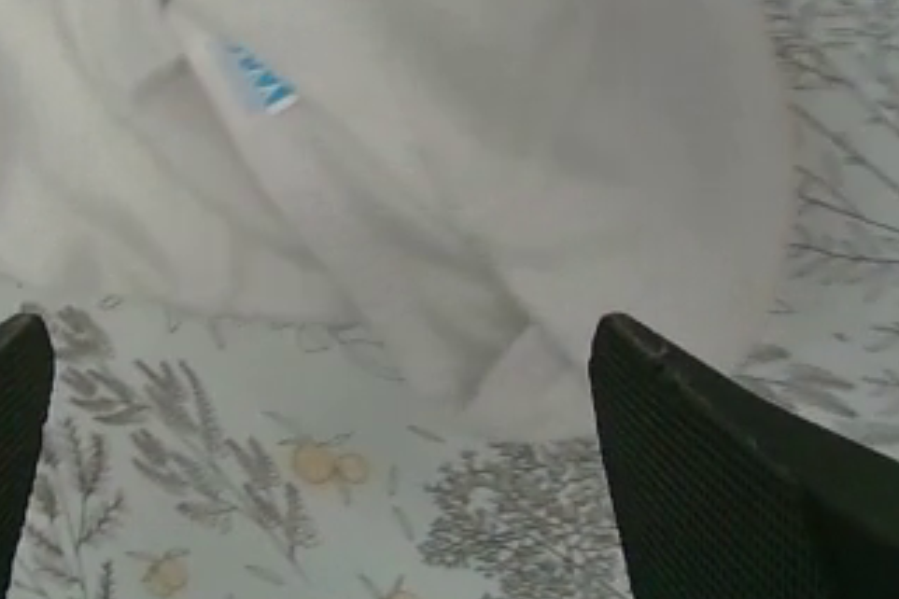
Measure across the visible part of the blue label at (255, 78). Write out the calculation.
Actual size ≈ 2.1 cm
Opposite edges: (227, 50), (284, 108)
Apparent size = sqrt((284 - 227)^2 + (108 - 50)^2) = 81 px
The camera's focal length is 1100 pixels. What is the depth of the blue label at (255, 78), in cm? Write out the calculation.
Distance from the camera = focal length * actual size / apparent size = 1100 * 2.1 / 81 = 28.5 cm
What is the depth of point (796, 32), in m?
0.238
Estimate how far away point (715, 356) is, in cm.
25.7
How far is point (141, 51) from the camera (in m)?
0.288
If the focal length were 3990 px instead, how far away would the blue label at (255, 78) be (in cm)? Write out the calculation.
Distance from the camera = focal length * actual size / apparent size = 3990 * 2.1 / 81 = 103.4 cm
